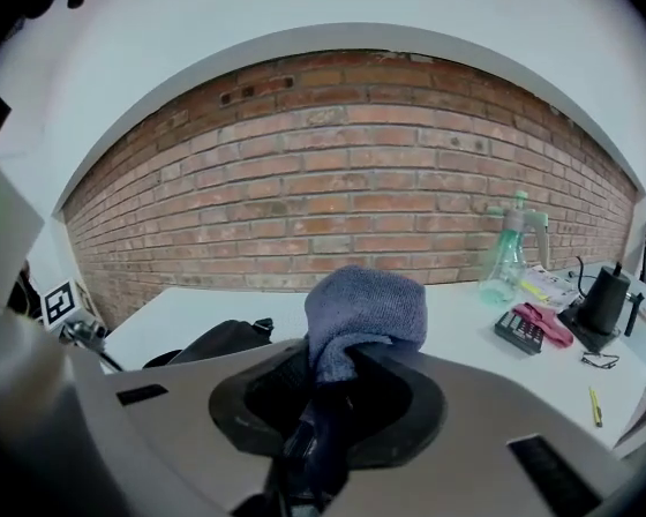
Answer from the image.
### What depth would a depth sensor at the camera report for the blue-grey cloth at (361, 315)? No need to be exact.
3 inches

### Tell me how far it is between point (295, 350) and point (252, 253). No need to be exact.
20 inches

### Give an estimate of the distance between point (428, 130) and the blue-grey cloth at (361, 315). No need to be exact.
21 inches

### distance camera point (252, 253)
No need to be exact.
21 inches

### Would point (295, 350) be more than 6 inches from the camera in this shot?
nope

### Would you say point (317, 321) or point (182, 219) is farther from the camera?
point (182, 219)

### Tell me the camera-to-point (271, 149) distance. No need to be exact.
17 inches

